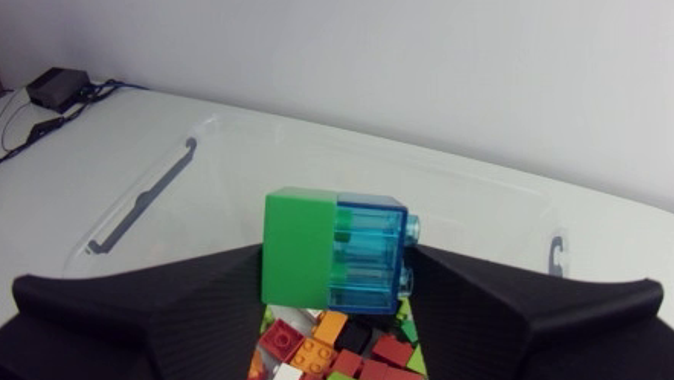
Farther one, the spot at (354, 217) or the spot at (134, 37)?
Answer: the spot at (134, 37)
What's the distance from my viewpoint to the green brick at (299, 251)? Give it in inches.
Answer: 4.3 inches
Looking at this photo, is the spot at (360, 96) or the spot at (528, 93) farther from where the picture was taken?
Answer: the spot at (360, 96)
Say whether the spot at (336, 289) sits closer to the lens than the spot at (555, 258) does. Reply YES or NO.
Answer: YES
